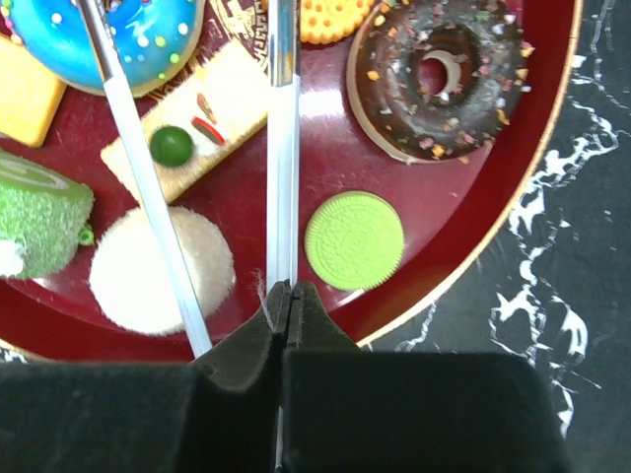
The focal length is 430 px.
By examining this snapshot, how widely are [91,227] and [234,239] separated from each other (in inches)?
2.36

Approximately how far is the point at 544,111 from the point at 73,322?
0.723ft

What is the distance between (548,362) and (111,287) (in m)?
0.21

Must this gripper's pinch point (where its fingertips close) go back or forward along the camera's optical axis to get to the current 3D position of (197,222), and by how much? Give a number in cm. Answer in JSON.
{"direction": "forward", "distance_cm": 2.6}

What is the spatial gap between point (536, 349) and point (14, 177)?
0.25m

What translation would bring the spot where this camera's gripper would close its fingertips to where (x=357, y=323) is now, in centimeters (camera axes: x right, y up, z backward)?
(2.7, -2.0, -4.2)

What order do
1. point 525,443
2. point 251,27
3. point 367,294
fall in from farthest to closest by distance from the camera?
1. point 367,294
2. point 251,27
3. point 525,443

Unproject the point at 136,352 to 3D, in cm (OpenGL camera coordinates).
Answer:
(-7.9, -5.2, -18.9)

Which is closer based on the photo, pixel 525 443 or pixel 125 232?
pixel 525 443

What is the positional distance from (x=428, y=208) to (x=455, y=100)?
5.1 centimetres

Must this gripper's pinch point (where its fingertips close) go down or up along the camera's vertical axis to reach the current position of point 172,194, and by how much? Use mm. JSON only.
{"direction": "up", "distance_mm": 34}

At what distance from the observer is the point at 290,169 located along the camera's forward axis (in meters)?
0.15

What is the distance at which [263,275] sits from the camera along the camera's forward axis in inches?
7.78

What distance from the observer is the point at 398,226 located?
0.19 m

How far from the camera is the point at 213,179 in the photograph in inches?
7.34

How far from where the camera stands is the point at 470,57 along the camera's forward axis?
0.525ft

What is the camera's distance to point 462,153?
167 millimetres

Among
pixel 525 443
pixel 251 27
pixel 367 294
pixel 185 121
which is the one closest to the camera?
pixel 525 443

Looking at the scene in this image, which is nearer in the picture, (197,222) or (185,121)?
(185,121)

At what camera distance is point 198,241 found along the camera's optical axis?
0.17m

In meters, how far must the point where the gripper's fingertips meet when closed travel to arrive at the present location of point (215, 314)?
0.06

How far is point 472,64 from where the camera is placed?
0.16 meters

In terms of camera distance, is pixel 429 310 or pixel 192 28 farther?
pixel 429 310

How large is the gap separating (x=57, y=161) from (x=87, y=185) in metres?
0.01

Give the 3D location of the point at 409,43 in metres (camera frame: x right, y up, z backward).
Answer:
(0.034, 0.069, -0.153)

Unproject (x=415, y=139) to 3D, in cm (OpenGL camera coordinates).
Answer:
(3.8, 3.7, -16.2)

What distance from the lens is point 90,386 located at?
0.03m
